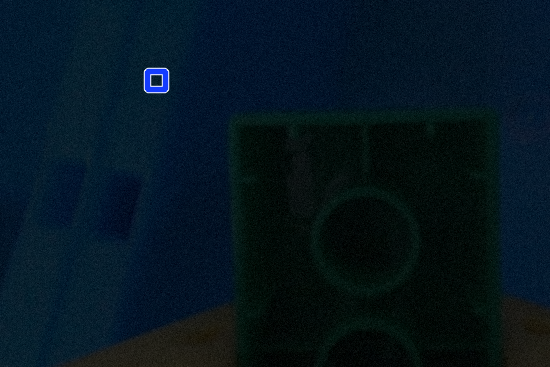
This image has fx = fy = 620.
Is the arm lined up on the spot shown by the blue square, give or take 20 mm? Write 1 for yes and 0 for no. 0
